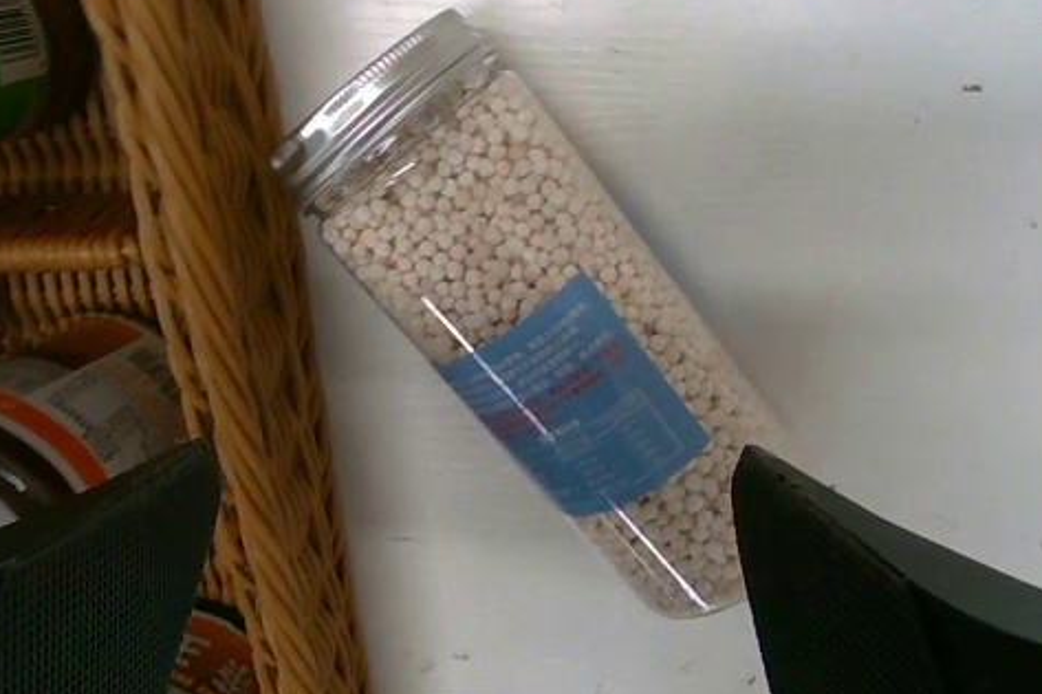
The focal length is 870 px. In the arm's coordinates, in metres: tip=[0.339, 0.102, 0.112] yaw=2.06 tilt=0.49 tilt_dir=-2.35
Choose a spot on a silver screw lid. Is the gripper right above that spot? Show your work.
Silver screw lid: pixel (364, 111)
Going straight down, the gripper lands at: (512, 362)
Offset right in the picture ≈ -0.031 m
Offset up in the picture ≈ 0.053 m
Picture right, in the arm's axes = (cos(yaw), sin(yaw)) = (cos(2.06), sin(2.06)) = (-0.470, 0.883)
Picture up, in the arm's axes = (-sin(yaw), cos(yaw)) = (-0.883, -0.470)
Move = offset right * picture right + offset up * picture up = -0.031 * (-0.470, 0.883) + 0.053 * (-0.883, -0.470) = (-0.032, -0.052) m
Goal = tip + move = (0.339, 0.102) + (-0.032, -0.052) = (0.307, 0.050) m
Distance to move = sqrt((-0.032)^2 + (-0.052)^2) = 0.061 m
Lined up (within 0.02 m)? 0.061 >= 0.02, so no
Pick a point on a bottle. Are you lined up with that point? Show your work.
Bottle: pixel (432, 170)
Going straight down, the gripper lands at: (512, 362)
Offset right in the picture ≈ -0.019 m
Offset up in the picture ≈ 0.039 m
Picture right, in the arm's axes = (cos(yaw), sin(yaw)) = (cos(2.06), sin(2.06)) = (-0.470, 0.883)
Picture up, in the arm's axes = (-sin(yaw), cos(yaw)) = (-0.883, -0.470)
Move = offset right * picture right + offset up * picture up = -0.019 * (-0.470, 0.883) + 0.039 * (-0.883, -0.470) = (-0.026, -0.035) m
Goal = tip + move = (0.339, 0.102) + (-0.026, -0.035) = (0.313, 0.067) m
Distance to move = sqrt((-0.026)^2 + (-0.035)^2) = 0.044 m
Lined up (within 0.02 m)? 0.044 >= 0.02, so no
